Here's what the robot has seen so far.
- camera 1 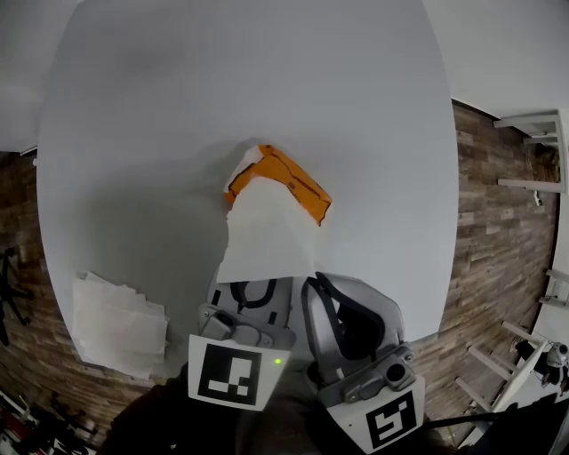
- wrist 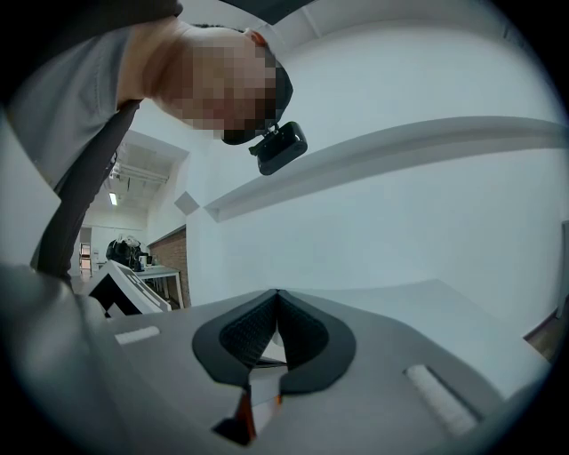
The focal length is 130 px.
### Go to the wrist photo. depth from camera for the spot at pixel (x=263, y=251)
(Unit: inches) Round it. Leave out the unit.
38

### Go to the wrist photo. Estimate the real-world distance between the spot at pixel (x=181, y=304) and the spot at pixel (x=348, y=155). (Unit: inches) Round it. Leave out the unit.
119

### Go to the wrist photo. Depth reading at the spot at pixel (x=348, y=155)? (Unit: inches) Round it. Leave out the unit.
27

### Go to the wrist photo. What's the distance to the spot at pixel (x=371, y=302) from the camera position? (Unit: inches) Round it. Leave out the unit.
18

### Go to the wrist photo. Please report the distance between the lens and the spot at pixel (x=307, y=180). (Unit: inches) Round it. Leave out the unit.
33

